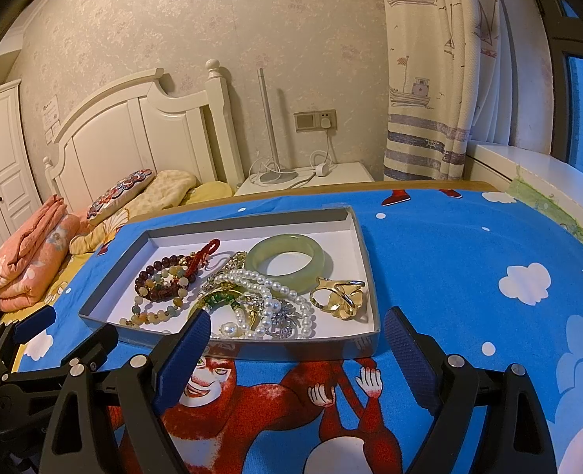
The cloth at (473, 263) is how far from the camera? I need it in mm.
Its depth is about 201 mm.
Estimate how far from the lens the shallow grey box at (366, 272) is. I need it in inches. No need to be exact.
Depth: 7 in.
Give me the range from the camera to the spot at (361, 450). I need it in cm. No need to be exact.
I'd estimate 9 cm.
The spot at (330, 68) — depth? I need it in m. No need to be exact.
It's roughly 0.81 m from the lens.
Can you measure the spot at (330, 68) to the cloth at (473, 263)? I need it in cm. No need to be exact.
Estimated: 94 cm.
